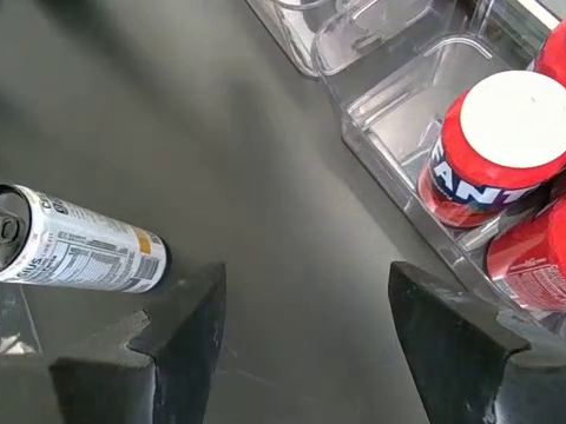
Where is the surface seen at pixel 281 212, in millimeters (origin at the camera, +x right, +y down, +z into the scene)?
(-2, 1, 343)

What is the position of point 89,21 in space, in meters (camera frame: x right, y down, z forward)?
(-0.234, -0.229, 0.449)

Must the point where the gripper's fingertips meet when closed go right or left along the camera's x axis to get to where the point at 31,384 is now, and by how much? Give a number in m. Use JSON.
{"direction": "left", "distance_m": 0.030}

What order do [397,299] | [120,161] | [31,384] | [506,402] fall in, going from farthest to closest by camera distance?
[120,161], [397,299], [506,402], [31,384]

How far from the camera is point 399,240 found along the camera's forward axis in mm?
318

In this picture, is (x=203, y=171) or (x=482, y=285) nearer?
(x=482, y=285)

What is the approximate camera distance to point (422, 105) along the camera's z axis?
34.2 cm

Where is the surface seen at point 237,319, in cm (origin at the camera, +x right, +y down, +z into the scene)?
(-3.9, 9.3, 32.6)

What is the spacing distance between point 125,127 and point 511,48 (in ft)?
1.228

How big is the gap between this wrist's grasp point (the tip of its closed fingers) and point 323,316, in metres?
0.217

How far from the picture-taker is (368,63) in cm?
36.2

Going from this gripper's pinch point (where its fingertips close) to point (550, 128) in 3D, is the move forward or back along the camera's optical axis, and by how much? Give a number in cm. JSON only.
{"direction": "forward", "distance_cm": 8.5}

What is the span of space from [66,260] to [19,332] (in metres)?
0.200

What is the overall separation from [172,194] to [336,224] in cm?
16.0

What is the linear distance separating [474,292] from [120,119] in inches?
14.76

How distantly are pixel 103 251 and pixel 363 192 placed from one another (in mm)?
213

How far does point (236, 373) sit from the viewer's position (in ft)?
1.035

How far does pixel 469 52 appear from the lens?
34.6 centimetres

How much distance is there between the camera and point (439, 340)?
0.081m

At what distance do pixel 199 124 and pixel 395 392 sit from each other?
296 mm

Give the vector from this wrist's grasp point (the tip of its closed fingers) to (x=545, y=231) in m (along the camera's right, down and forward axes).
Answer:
(0.129, -0.009, 0.092)

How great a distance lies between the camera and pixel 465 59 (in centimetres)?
34.5

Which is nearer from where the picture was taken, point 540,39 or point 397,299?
point 397,299

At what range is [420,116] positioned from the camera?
341 mm

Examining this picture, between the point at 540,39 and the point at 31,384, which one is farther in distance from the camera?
the point at 540,39

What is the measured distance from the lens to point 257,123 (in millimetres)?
370

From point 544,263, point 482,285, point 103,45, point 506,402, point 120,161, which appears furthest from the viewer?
point 103,45
